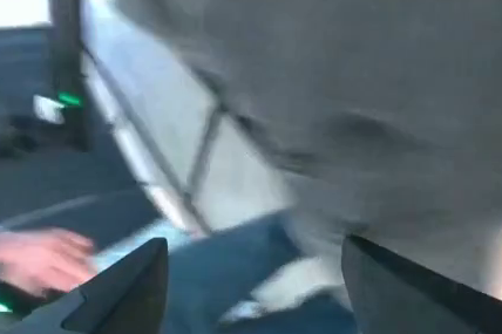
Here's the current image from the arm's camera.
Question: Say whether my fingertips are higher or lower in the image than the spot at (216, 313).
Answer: Higher

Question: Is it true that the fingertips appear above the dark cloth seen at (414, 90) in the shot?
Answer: No

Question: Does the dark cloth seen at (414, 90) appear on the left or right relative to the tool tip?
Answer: Right

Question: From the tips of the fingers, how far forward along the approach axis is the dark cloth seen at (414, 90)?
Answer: 0.028 meters

